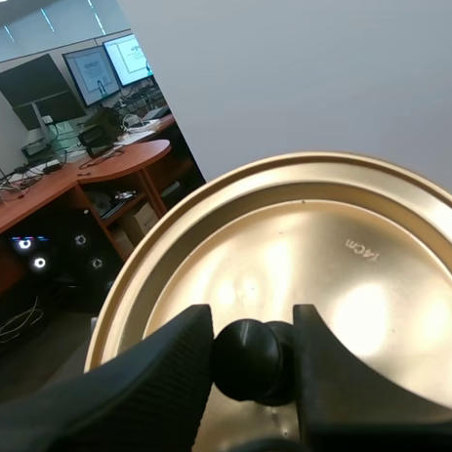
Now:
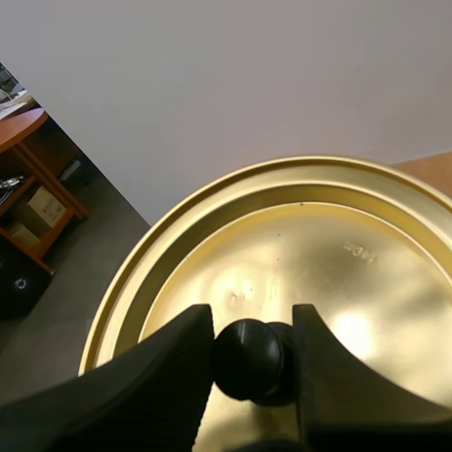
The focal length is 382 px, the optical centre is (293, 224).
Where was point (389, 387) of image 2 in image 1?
on the gripper
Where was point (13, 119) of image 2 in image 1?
[142, 145]
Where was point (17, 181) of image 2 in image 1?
[130, 194]
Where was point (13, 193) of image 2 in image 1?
[125, 205]
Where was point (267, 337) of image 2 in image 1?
on the gripper
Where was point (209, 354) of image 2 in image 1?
on the gripper
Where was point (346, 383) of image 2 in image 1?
on the gripper
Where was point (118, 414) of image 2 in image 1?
on the gripper
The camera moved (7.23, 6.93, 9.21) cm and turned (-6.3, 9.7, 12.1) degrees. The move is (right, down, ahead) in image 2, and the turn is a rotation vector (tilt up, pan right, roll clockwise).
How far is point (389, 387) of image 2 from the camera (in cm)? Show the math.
Same point in image 1: it moves with the camera, so can't triangulate
Depth by eye: about 6.7 cm
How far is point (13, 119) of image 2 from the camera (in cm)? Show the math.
Same point in image 1: (142, 145)
Lens distortion: too large to triangulate
Depth by eye: about 200.0 cm
